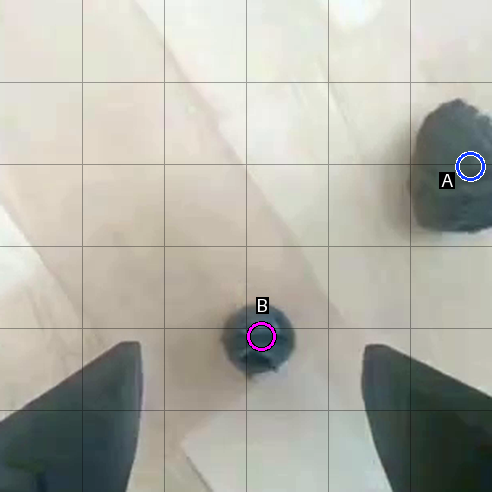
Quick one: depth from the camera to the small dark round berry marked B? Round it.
10 centimeters from the camera.
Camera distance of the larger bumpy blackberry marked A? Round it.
The depth is 10 centimeters.
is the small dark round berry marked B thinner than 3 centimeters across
yep
